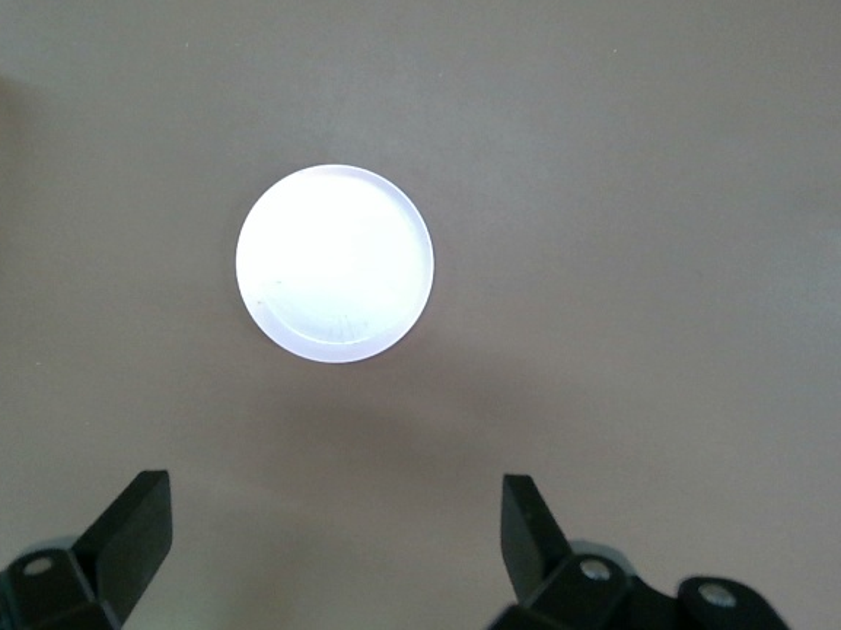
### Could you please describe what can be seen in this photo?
A bright white, round object rests on a plain, greyish-brown surface with soft shadows. Two black gripper fingers reach in from the bottom edge of the view, and nothing is held between them.

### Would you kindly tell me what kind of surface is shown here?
It is a plain, smooth-looking surface in a greyish-brown colour.

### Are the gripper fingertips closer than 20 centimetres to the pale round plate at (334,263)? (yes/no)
No

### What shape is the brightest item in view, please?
Round, like a disc.

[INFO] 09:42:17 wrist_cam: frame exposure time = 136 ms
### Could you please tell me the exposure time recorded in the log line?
The recorded exposure time is 136 ms.

